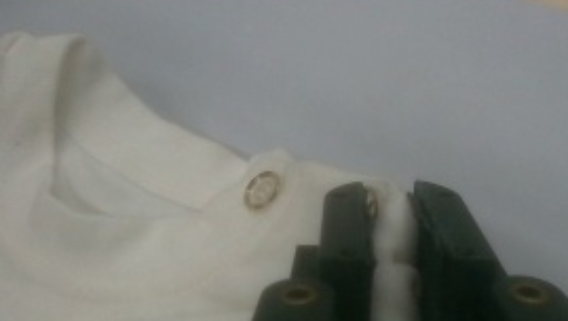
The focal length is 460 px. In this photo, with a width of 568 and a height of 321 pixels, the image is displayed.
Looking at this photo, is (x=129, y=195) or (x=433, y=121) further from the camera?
(x=433, y=121)

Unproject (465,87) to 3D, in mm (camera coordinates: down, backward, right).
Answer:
(-32, -192, 79)

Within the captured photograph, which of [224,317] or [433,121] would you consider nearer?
[224,317]

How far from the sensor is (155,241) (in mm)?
138

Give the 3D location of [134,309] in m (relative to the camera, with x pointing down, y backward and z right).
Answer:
(0.039, -0.124, -0.039)

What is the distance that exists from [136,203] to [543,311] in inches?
5.01

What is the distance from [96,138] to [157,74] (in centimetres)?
5.5

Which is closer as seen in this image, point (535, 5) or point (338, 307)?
point (338, 307)

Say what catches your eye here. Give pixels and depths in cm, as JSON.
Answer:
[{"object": "snap button", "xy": [262, 191], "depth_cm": 13.4}, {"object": "shirt", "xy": [110, 231], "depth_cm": 14.2}]

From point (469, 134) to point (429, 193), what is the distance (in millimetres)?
89

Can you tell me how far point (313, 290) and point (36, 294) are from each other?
3.79 inches

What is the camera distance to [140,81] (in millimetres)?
219

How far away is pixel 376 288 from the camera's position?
0.09 metres

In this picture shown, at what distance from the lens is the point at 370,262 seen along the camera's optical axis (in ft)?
0.24

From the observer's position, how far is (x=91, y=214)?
0.487ft

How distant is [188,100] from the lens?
0.21m

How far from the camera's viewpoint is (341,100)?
0.643 ft

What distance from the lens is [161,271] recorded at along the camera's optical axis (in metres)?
0.13
